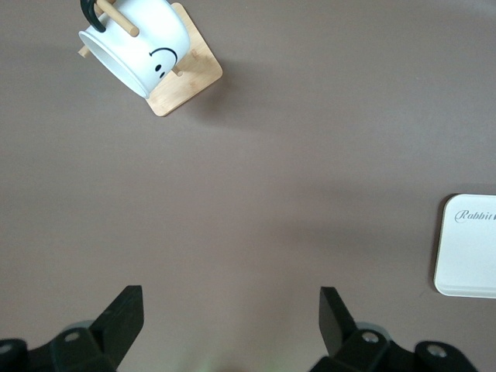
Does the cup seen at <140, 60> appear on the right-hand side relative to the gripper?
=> nope
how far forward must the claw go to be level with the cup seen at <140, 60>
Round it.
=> roughly 17 centimetres
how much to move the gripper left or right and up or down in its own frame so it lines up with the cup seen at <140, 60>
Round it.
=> left: 11 centimetres / up: 19 centimetres
